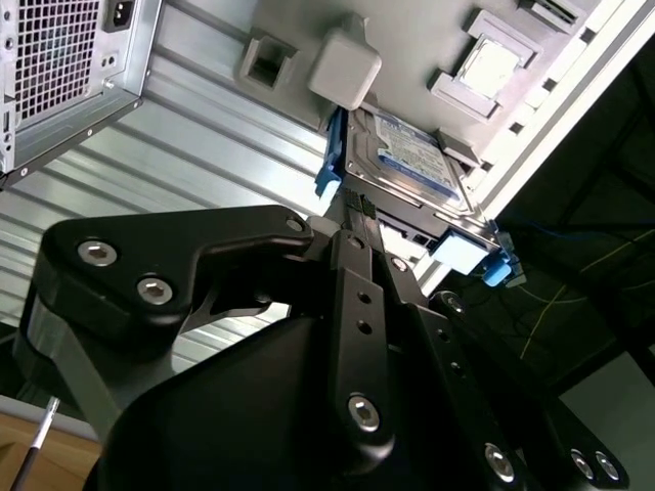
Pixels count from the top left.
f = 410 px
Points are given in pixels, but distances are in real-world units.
How far is point (x=206, y=26) to point (x=484, y=350)? Tell me briefly. The distance from point (x=206, y=26) to point (x=484, y=350) is 31.8 cm.
How far is point (x=561, y=347) to point (x=447, y=277)? Tell me briefly. The distance from point (x=561, y=347) to point (x=447, y=277) is 59.7 cm.
How far is point (x=223, y=392) to point (x=637, y=262)? Tell me briefly. The distance from point (x=223, y=392) to point (x=637, y=262) is 168.4 cm.
In this picture, how far from the camera is point (x=561, y=347)? Tell me briefly. Point (x=561, y=347) is at a depth of 159.5 cm.
Seen from the camera, which is farther off, point (x=331, y=365) or point (x=484, y=350)? Use a full sentence. Of point (x=331, y=365) and point (x=484, y=350), the one sitting further away is point (x=484, y=350).
